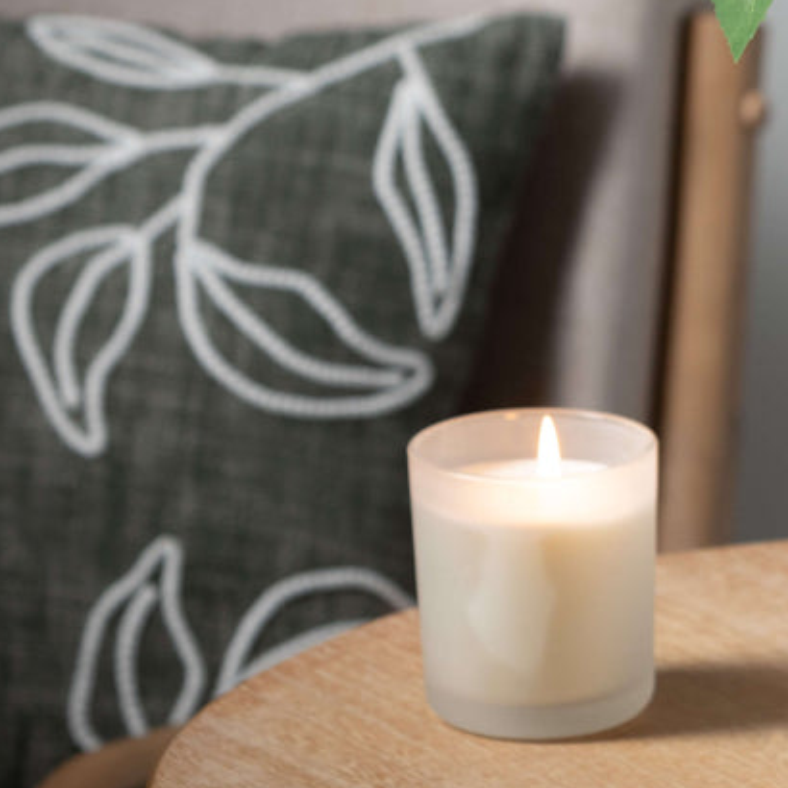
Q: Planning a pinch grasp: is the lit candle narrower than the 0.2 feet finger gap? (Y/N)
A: N
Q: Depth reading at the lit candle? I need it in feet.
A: 4.1
